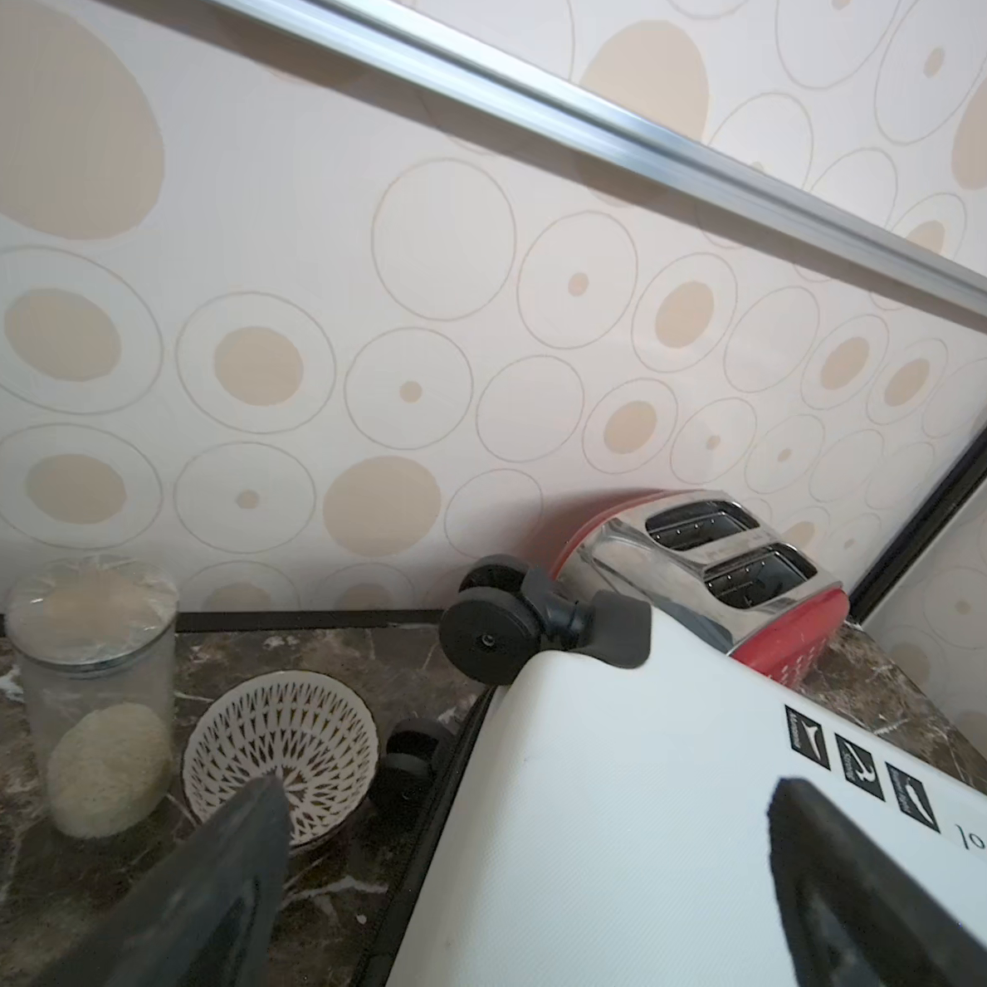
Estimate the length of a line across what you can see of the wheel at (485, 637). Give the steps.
Real span ≈ 5.2 cm
Endpoints: (458, 668), (519, 599)
Apparent span = √((519 − 458)² + (668 − 599)²) = 92 px
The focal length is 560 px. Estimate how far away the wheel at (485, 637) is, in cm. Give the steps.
Depth = focal length × real span ÷ apparent span = 560 × 5.2 ÷ 92 = 31.7 cm
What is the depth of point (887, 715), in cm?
67.7
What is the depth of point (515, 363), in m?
0.473
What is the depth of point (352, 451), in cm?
46.8
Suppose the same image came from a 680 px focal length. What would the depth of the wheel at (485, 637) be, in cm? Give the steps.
Depth = focal length × real span ÷ apparent span = 680 × 5.2 ÷ 92 = 38.4 cm
